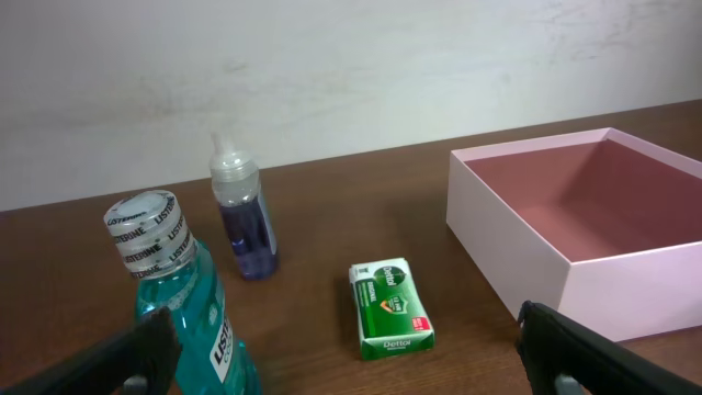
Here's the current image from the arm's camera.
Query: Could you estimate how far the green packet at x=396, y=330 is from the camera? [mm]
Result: 268 mm.
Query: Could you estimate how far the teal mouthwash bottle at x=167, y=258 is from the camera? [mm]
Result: 164 mm.
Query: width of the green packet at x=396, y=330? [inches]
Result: 2.0 in.
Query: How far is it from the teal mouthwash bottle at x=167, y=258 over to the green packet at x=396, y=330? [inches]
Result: 6.8 in.
